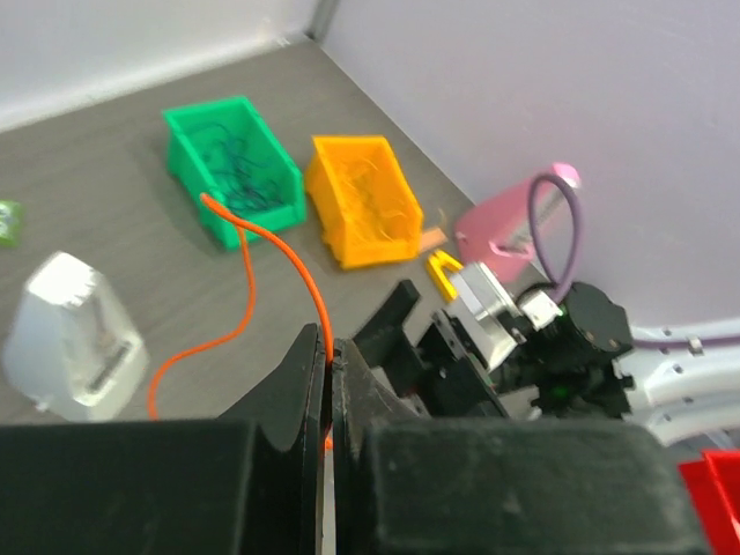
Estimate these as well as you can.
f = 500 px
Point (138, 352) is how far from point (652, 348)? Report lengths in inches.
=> 18.2 in
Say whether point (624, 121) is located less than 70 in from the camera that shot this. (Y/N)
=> Y
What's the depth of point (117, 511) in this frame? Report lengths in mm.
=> 30 mm
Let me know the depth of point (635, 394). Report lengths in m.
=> 0.429 m
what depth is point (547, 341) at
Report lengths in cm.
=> 40.0 cm
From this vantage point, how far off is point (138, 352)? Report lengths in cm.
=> 46.9 cm
